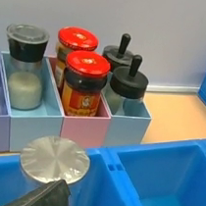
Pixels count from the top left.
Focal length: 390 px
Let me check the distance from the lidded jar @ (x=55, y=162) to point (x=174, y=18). 470 mm
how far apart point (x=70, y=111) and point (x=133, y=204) 234 mm
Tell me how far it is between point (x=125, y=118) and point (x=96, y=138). 57 mm
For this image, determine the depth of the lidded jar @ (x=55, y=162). 399 mm
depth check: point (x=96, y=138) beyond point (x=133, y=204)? Yes
